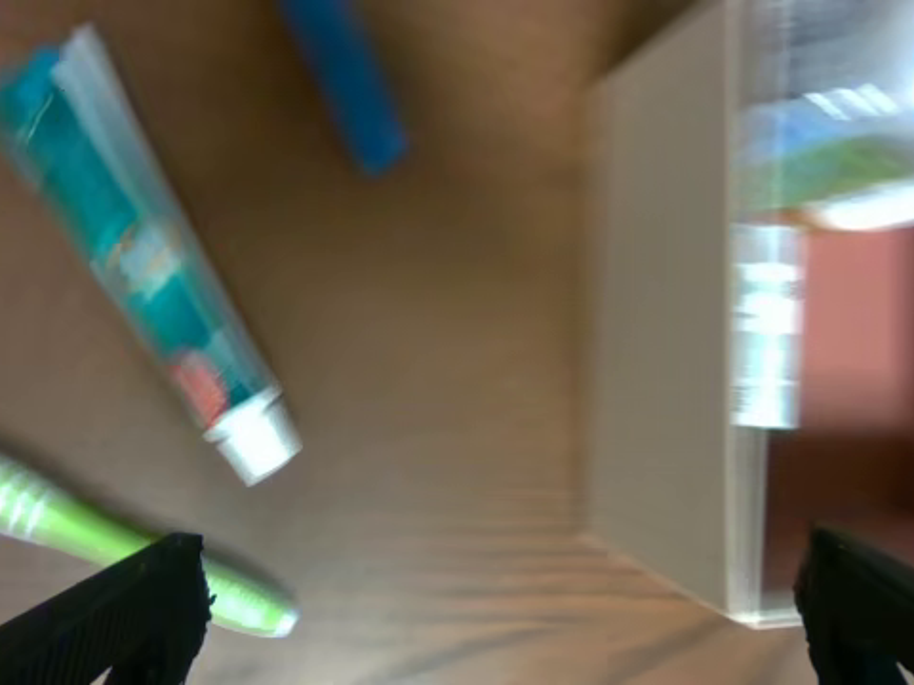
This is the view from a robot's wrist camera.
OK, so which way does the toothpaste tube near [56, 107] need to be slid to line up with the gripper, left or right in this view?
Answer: Right.
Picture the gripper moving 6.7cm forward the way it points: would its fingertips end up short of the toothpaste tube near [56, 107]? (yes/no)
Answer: Yes.
